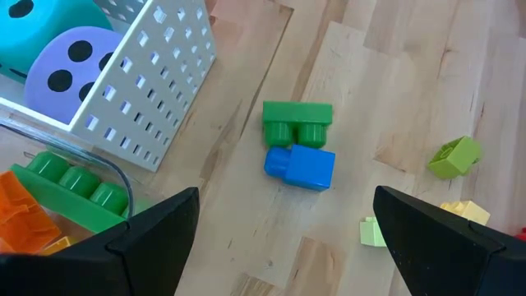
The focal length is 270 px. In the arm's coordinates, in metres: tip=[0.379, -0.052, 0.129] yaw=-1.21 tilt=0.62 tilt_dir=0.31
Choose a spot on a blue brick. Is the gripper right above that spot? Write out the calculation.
Blue brick: at (302, 164)
Where the gripper would land: (271, 212)
Gap right in the image ≈ 0.025 m
Gap up in the image ≈ 0.039 m
Image right, in the arm's axes = (cos(yaw), sin(yaw)) = (cos(-1.21), sin(-1.21)) = (0.353, -0.936)
Image up, in the arm's axes = (-sin(yaw), cos(yaw)) = (0.936, 0.353)
Move = gap right * image right + gap up * image up = 0.025 * (0.353, -0.936) + 0.039 * (0.936, 0.353) = (0.045, -0.010) m
Target = tip + move = (0.379, -0.052) + (0.045, -0.010) = (0.424, -0.062) m
Distance to move = sqrt(0.045^2 + (-0.010)^2) = 0.046 m
Lined up (within 0.02 m)? 0.046 >= 0.02, so no
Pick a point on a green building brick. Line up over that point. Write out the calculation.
Green building brick: at (297, 120)
Where the gripper would land: (271, 212)
Gap right in the image ≈ 0.022 m
Gap up in the image ≈ 0.079 m
Image right, in the arm's axes = (cos(yaw), sin(yaw)) = (cos(-1.21), sin(-1.21)) = (0.353, -0.936)
Image up, in the arm's axes = (-sin(yaw), cos(yaw)) = (0.936, 0.353)
Move = gap right * image right + gap up * image up = 0.022 * (0.353, -0.936) + 0.079 * (0.936, 0.353) = (0.082, 0.007) m
Target = tip + move = (0.379, -0.052) + (0.082, 0.007) = (0.461, -0.045) m
Distance to move = sqrt(0.082^2 + 0.007^2) = 0.082 m
Already lined up (within 0.02 m)? 0.082 >= 0.02, so no
